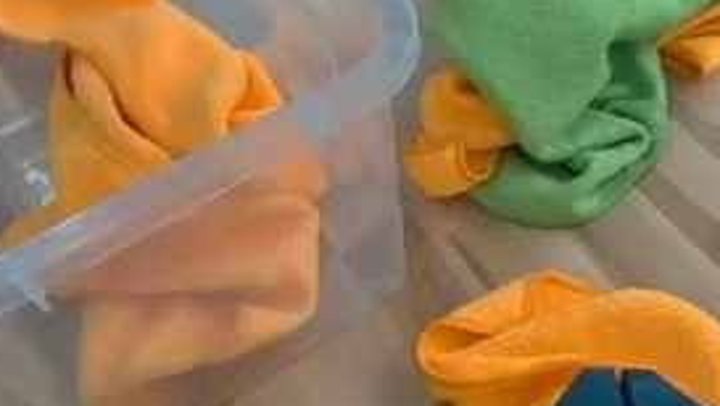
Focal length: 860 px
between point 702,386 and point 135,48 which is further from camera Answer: Point 135,48
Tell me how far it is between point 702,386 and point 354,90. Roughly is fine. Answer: 0.18 m
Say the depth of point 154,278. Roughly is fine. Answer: 0.30 m
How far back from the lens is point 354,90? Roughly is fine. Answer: 0.26 m
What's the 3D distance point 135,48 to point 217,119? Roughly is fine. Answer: 0.05 m
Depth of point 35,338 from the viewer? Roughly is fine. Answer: 0.29 m
